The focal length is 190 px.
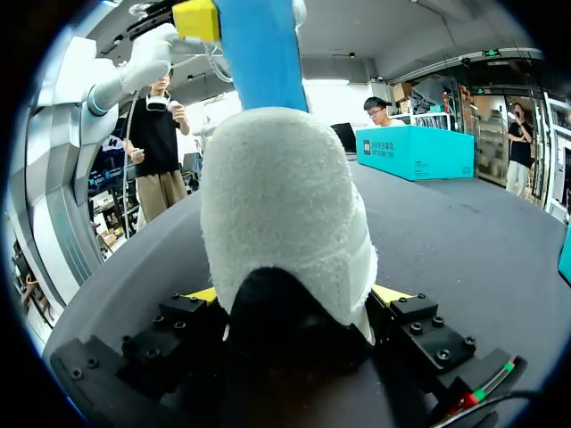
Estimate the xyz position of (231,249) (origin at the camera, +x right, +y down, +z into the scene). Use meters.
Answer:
(-0.023, 0.010, 0.061)

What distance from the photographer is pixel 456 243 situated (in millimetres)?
153

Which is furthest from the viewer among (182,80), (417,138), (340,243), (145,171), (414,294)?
(182,80)

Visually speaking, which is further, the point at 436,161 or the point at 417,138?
the point at 436,161

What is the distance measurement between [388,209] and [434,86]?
3723 millimetres

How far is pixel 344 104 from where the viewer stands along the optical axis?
4.01m

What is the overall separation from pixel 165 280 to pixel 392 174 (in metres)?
0.56

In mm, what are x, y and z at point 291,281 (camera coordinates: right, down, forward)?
(-3, 20, 58)

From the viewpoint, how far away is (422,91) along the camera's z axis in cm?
231.4

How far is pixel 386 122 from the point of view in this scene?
1401 mm

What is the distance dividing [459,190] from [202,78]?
570.4 cm

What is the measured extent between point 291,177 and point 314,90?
5.04 m

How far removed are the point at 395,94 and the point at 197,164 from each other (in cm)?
493.5

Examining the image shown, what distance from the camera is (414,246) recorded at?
16.7cm

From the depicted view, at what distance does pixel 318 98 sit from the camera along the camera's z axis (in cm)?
397.2

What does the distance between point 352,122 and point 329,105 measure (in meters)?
0.73

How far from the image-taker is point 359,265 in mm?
67

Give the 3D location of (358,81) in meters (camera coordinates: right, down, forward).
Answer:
(1.566, -3.694, 3.846)

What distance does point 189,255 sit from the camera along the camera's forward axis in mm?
201

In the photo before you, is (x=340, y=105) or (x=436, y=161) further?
(x=340, y=105)

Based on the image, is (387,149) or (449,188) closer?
(449,188)

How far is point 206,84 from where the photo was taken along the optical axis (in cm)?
355.6

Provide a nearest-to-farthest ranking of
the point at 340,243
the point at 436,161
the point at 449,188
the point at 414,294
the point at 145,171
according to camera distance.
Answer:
the point at 340,243, the point at 414,294, the point at 449,188, the point at 436,161, the point at 145,171
